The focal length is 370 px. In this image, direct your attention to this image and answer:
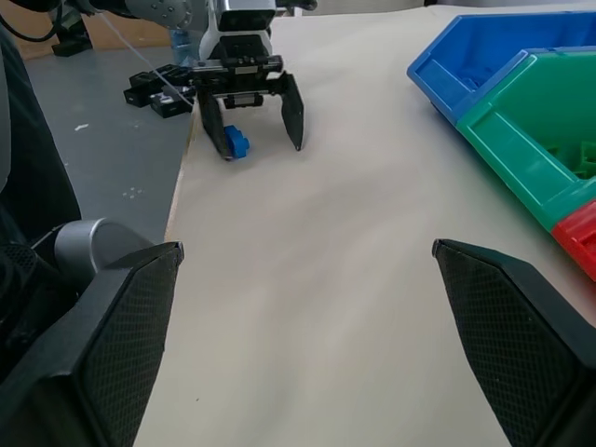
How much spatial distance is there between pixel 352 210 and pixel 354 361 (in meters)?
0.109

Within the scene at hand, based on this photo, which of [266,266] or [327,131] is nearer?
[266,266]

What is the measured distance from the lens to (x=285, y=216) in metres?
0.247

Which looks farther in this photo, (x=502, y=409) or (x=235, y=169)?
(x=235, y=169)

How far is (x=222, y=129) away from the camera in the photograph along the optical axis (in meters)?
0.300

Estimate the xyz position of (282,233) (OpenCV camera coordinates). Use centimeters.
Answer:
(-0.6, 0.7, 23.4)

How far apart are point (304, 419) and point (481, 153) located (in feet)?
0.684

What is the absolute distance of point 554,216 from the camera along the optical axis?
19.7 centimetres

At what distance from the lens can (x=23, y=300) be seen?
30.4 cm

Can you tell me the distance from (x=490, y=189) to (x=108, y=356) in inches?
10.37

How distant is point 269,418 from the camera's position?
0.488ft

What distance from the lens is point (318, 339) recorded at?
0.176m

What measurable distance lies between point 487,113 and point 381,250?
13.5cm

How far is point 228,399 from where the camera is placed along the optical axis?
0.154 meters

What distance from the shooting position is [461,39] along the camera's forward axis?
1.151ft

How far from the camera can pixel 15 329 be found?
0.289 metres

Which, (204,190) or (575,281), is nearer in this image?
(575,281)

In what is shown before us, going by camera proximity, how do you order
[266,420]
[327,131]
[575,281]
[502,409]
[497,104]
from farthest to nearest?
[327,131] → [497,104] → [575,281] → [266,420] → [502,409]

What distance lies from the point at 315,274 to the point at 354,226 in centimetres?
4.7

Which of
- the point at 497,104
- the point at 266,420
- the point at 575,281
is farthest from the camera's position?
the point at 497,104

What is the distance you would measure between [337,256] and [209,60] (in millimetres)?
208

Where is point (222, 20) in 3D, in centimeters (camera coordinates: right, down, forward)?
(-5.7, -16.2, 29.4)

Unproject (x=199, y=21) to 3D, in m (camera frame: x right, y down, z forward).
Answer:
(-0.093, -0.200, 0.366)
